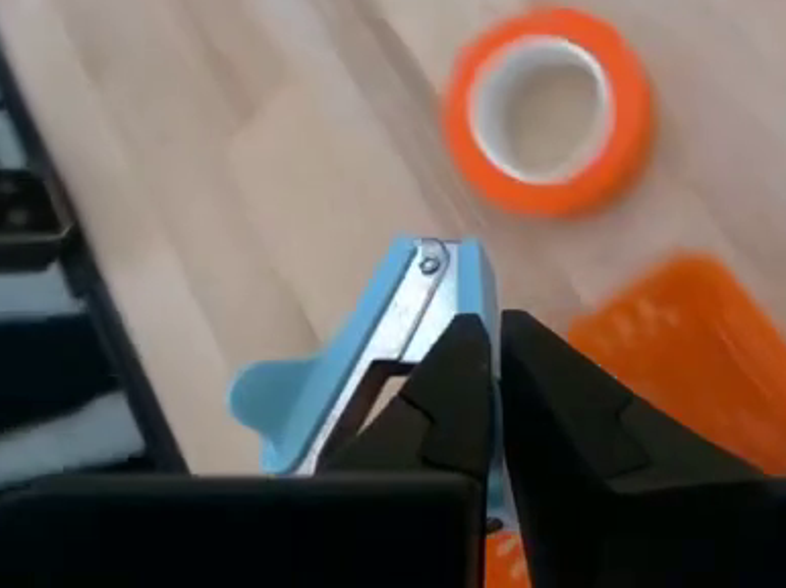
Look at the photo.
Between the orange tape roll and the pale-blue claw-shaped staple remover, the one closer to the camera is the pale-blue claw-shaped staple remover.
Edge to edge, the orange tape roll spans 0.062 m.
